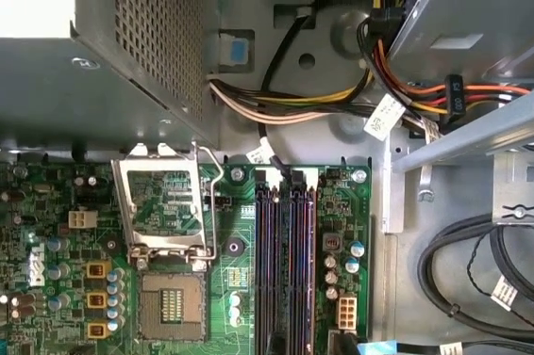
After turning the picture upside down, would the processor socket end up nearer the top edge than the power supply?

Yes

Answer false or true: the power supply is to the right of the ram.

False

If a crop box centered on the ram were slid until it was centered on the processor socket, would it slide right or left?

Left

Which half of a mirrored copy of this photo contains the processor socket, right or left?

Right

